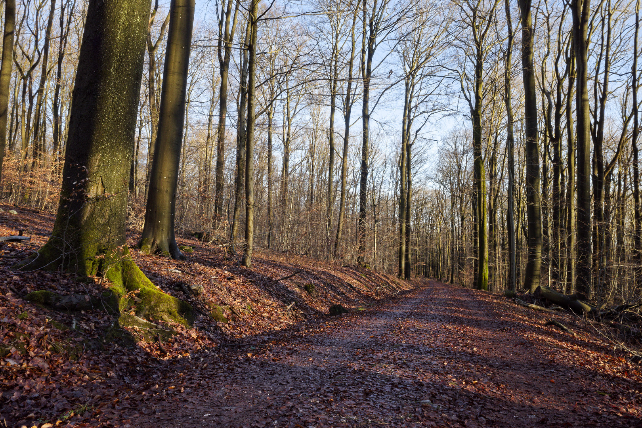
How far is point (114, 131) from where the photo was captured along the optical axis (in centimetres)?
530

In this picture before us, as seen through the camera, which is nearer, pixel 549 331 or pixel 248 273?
pixel 549 331

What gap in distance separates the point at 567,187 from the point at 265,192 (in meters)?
23.5

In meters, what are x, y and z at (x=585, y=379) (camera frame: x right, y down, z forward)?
(3.72, 2.33, 4.79)

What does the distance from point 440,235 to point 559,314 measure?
3930 cm

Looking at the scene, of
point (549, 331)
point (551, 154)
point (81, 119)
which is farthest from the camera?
point (551, 154)

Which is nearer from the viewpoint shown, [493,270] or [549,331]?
[549,331]

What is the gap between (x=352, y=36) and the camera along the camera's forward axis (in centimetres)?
2061

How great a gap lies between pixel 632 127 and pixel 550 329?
516 inches

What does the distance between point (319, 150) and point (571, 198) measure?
2455cm

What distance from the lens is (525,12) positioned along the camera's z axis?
15312 millimetres

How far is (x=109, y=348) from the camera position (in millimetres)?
4398

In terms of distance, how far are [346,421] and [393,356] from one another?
2.46 m

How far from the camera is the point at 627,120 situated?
16.0 m

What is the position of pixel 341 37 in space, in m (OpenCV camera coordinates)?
(1.27, -10.96, 21.19)

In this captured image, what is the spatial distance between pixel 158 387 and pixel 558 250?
17750 millimetres

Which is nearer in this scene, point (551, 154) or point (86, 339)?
point (86, 339)

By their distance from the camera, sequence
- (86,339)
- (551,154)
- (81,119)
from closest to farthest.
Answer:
(86,339) < (81,119) < (551,154)

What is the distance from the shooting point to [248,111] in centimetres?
1009

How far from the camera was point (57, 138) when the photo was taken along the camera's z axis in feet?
65.6

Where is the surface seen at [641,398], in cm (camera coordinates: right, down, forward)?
(405, 234, 430)

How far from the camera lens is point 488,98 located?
72.4 feet

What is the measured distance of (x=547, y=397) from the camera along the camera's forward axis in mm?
4172
